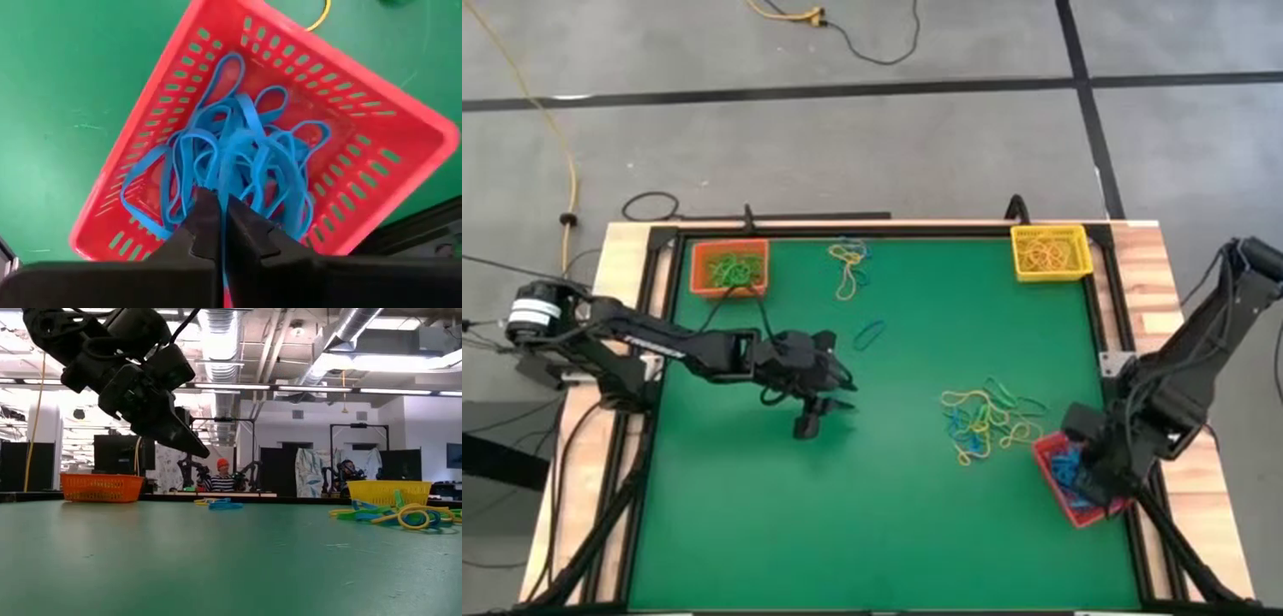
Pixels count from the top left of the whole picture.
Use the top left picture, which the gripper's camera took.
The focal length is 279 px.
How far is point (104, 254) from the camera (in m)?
0.159
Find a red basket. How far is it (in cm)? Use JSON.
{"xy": [393, 146], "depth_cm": 12.1}
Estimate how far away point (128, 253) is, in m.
0.167
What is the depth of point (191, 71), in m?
0.138
